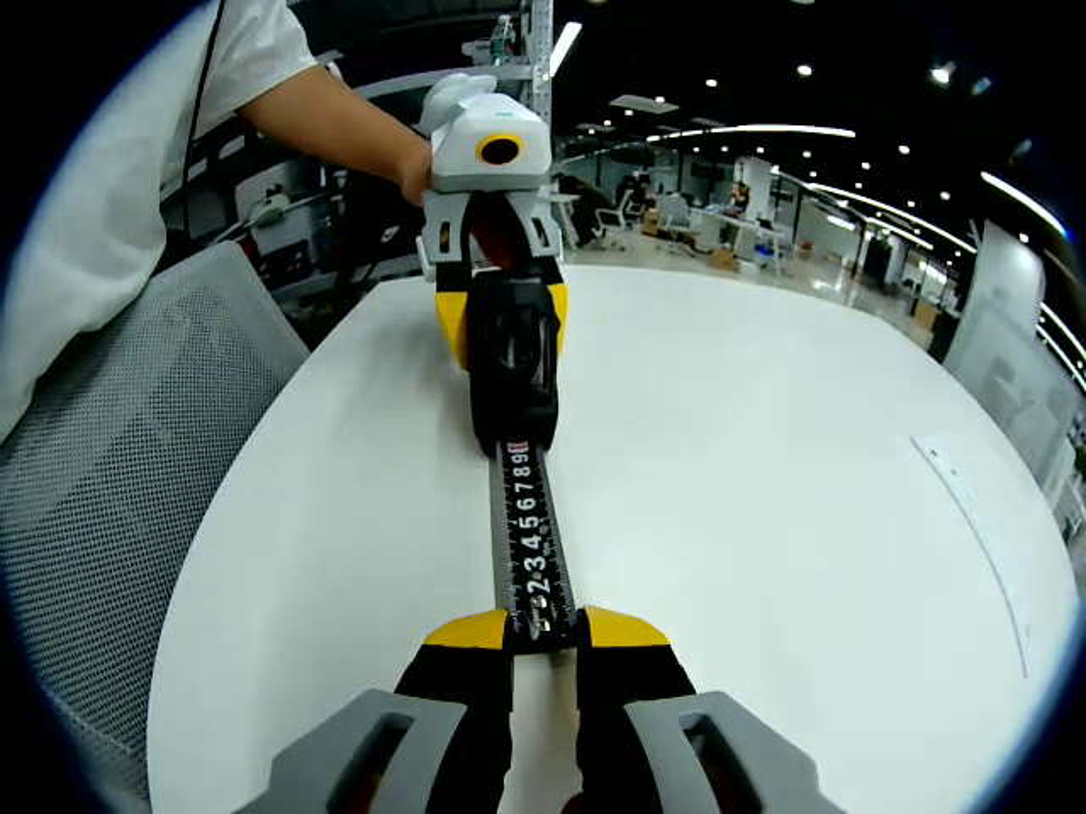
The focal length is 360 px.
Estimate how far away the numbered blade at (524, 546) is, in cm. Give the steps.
Actual size: about 2.4 cm
Endpoints: (496, 551), (558, 541)
Apparent size = sqrt((558 - 496)^2 + (551 - 541)^2) = 63 px
Distance = focal length * actual size / apparent size = 360 * 2.4 / 63 = 13.7 cm
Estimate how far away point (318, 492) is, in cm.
16.5
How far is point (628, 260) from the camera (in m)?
3.400
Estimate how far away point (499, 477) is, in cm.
16.3
